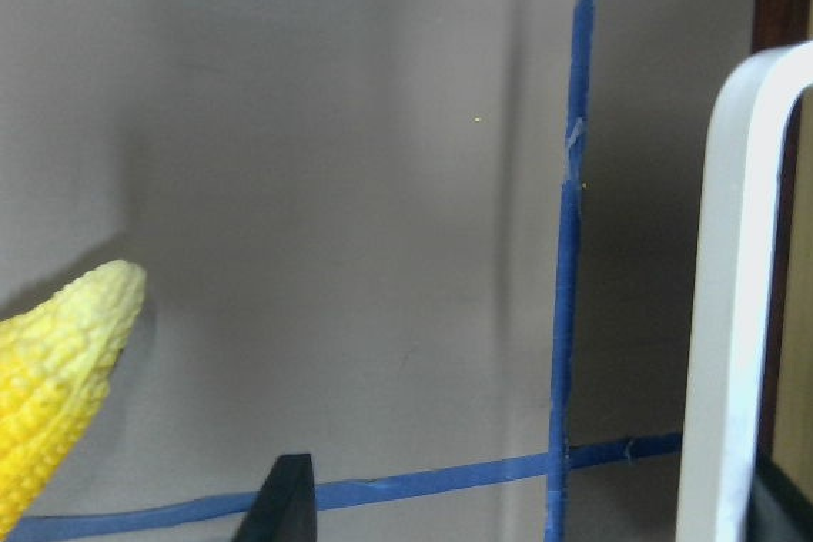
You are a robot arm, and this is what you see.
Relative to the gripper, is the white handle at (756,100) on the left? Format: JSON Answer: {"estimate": false}
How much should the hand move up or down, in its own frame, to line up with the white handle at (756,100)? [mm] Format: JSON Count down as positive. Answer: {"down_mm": -85}
